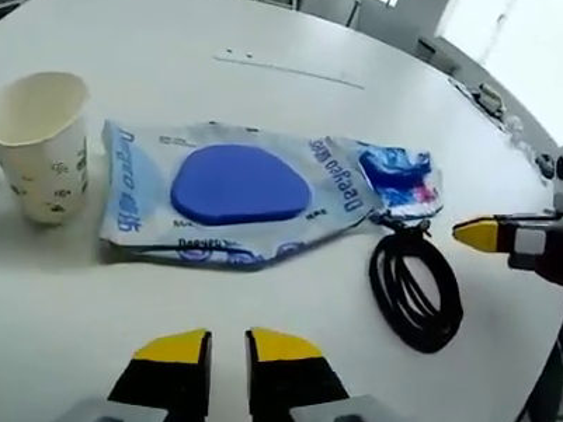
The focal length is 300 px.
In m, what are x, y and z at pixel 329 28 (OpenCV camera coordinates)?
(0.180, -0.586, 0.830)

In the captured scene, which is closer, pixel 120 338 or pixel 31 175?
pixel 31 175

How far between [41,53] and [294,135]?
361 mm

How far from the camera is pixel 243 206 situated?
20.5 cm

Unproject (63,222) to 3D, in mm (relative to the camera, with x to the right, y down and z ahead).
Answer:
(-138, 9, 153)

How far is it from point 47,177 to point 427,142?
0.517 meters

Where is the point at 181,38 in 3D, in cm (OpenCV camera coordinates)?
(-14.9, -27.7, 39.6)

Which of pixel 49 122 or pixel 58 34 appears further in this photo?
pixel 58 34

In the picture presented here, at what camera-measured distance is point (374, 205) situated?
0.797ft

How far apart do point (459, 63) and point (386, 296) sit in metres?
2.763

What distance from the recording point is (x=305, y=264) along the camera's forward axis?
8.16 inches

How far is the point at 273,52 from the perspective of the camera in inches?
18.42

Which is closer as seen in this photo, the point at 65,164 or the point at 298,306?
the point at 65,164

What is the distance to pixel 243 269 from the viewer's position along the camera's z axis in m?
0.186

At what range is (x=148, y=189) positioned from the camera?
0.603 feet

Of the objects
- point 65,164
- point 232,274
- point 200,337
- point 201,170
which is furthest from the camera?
point 201,170

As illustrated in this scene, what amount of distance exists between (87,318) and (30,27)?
0.540m

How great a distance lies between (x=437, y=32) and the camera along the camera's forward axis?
215.3 centimetres

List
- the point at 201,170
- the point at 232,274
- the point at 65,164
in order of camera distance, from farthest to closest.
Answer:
1. the point at 201,170
2. the point at 232,274
3. the point at 65,164

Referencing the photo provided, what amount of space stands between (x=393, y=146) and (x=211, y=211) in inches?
11.72

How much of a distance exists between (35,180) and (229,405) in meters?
0.156

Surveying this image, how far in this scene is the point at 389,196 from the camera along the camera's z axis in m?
0.291

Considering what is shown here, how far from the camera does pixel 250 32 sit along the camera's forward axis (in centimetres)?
51.3
